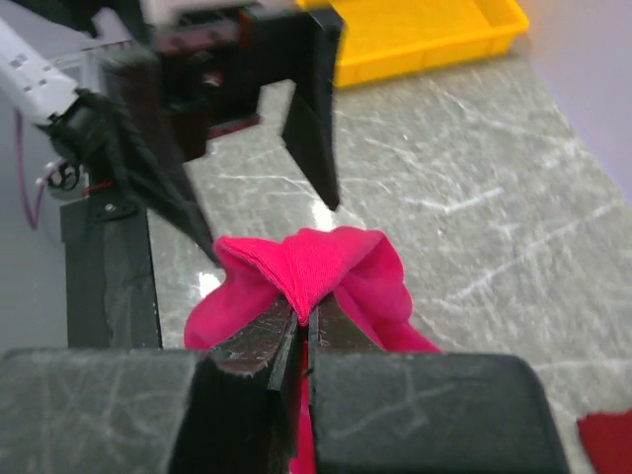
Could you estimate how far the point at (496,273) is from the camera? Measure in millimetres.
~540 millimetres.

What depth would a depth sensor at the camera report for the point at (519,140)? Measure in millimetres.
~633 millimetres.

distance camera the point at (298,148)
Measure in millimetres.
~282 millimetres.

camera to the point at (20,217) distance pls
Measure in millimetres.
~596 millimetres.

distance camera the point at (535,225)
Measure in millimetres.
~568 millimetres.

